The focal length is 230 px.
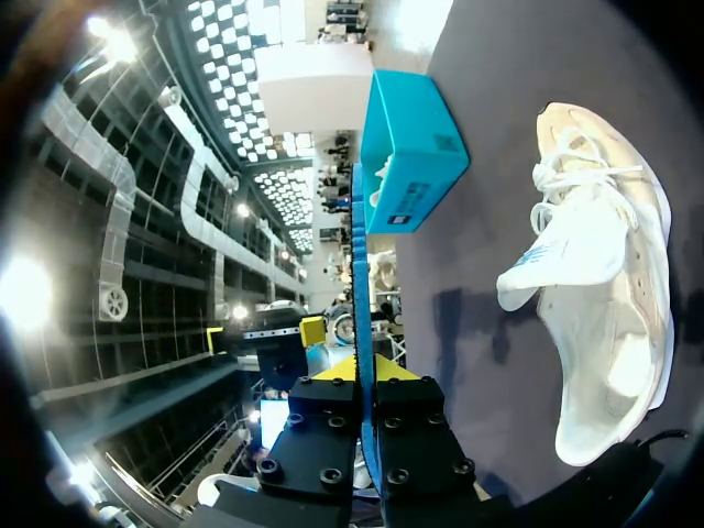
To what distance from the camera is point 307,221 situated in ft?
26.164

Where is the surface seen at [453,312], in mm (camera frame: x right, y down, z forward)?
(185, 92, 467)

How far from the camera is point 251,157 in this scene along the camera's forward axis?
670.1 cm

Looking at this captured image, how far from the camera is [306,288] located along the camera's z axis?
26.564ft

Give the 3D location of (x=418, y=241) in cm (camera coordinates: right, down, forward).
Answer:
(14.9, -8.4, 66.0)

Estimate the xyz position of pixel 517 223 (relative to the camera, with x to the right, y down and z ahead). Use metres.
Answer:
(0.203, -0.063, 0.262)

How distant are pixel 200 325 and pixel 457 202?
734.4cm

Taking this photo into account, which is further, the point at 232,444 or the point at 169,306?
the point at 232,444

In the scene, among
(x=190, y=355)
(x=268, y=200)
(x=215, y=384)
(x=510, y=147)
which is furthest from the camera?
(x=268, y=200)

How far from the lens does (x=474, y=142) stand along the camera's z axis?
0.324 meters

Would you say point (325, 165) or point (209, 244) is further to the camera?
point (325, 165)

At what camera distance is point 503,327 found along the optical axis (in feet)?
0.998

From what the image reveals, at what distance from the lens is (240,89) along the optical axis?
4051 mm

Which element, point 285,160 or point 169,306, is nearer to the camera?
point 169,306

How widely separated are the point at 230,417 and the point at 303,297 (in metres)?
5.275

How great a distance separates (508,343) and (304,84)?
552.9 cm

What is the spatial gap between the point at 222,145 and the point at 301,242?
459.8 cm

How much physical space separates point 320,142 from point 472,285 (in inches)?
302.82

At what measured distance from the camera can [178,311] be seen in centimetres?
455.2

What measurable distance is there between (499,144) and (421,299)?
0.482m

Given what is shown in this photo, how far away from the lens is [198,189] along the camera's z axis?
5032 mm

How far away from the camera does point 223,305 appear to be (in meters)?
6.227

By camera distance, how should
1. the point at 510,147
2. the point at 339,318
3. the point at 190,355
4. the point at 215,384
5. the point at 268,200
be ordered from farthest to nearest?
the point at 268,200 → the point at 215,384 → the point at 190,355 → the point at 339,318 → the point at 510,147
